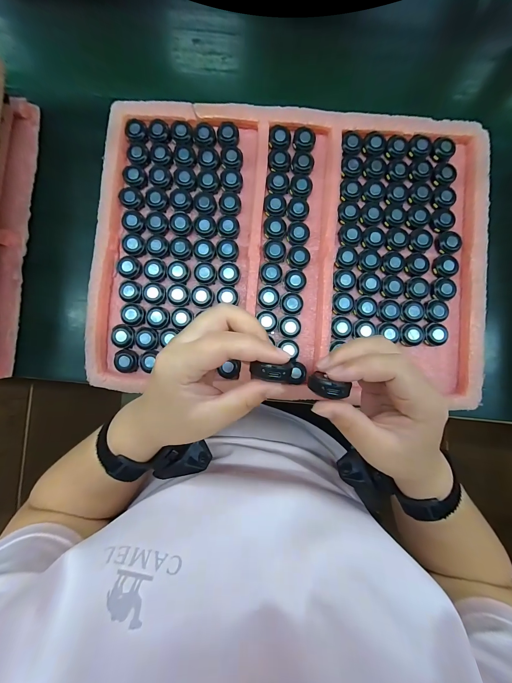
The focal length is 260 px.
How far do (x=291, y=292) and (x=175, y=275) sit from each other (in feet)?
0.500

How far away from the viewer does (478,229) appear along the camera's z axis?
1.118 feet

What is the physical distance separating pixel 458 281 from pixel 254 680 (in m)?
0.437

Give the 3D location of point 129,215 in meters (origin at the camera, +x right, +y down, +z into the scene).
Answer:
(-0.166, -0.165, 0.344)

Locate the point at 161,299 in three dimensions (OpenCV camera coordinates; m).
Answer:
(-0.123, -0.054, 0.341)

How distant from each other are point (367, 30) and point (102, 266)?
118.6cm

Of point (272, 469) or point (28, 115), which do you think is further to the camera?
point (28, 115)

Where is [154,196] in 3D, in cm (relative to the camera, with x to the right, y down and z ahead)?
(-13.4, -19.0, 34.5)

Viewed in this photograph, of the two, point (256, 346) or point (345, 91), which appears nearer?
point (256, 346)

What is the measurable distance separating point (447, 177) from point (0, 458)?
94.3 centimetres

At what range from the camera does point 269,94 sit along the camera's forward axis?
1062mm

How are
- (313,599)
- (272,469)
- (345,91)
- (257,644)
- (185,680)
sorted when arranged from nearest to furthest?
1. (185,680)
2. (257,644)
3. (313,599)
4. (272,469)
5. (345,91)

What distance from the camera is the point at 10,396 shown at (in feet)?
1.851

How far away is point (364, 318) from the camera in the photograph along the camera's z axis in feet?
1.114

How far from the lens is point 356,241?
345 millimetres

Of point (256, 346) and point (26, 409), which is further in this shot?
point (26, 409)

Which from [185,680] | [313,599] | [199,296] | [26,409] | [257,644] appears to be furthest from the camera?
[26,409]

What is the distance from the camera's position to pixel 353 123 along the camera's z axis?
347 millimetres

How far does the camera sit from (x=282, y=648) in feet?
0.528

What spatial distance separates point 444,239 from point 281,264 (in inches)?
8.48

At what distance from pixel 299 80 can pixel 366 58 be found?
0.782ft

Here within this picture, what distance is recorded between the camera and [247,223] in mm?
353

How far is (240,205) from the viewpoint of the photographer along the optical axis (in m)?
0.350
